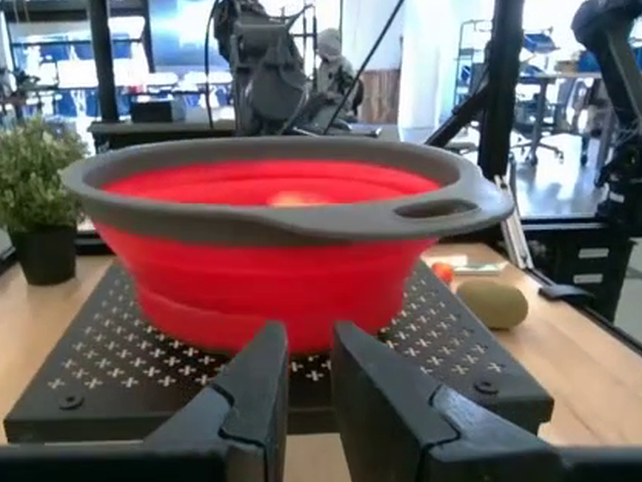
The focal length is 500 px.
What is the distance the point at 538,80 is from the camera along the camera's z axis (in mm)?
4955

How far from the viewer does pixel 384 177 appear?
319mm

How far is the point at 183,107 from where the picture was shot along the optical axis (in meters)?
1.276

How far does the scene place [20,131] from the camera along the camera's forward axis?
0.565 m

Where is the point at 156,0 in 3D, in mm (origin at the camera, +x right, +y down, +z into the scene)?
(-359, -523, 1053)

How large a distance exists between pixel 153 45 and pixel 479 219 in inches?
43.02

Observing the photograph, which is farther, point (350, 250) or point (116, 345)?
point (116, 345)

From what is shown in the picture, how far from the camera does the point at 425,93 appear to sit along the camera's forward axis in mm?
5028

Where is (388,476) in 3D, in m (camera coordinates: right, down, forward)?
(0.009, 0.033, 0.071)

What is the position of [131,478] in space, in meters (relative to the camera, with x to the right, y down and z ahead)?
(-0.014, 0.017, 0.034)

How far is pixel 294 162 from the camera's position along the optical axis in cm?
34.8

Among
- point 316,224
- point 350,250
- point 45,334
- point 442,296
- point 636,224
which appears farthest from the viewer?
point 636,224

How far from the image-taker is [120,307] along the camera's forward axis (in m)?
0.278

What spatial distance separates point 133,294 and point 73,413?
0.113 meters

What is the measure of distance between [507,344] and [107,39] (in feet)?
3.852

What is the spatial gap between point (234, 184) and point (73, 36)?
5549 mm

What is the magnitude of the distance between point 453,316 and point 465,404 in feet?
0.714

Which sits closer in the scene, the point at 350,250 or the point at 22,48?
the point at 350,250

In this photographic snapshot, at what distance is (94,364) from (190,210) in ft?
0.353

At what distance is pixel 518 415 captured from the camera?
0.213 metres

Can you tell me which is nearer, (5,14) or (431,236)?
(431,236)

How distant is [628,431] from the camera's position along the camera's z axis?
16.06 inches

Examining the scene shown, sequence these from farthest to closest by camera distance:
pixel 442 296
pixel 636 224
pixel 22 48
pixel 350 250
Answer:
pixel 22 48, pixel 636 224, pixel 442 296, pixel 350 250
